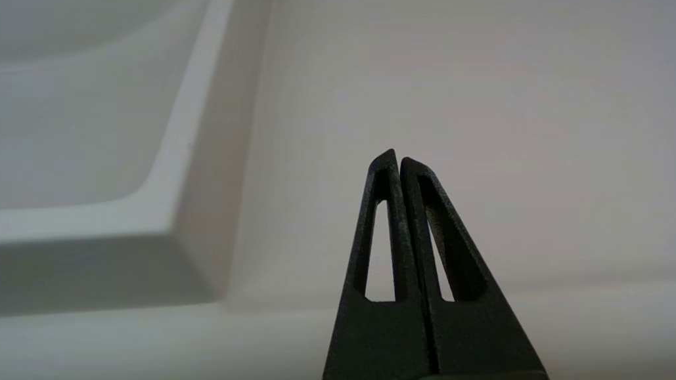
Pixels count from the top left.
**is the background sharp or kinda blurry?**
soft and a bit blurry

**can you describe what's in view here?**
a black gripper with two tapered, slotted fingers pokes up from the bottom, with the tips close together. behind it are plain whitish surfaces, and on the left there's a pale raised shape with a rim and a recessed area. nothing is held between the fingertips.

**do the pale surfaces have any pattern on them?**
no, they look plain

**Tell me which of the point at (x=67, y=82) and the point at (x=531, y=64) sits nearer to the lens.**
the point at (x=531, y=64)

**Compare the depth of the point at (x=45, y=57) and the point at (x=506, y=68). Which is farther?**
the point at (x=45, y=57)

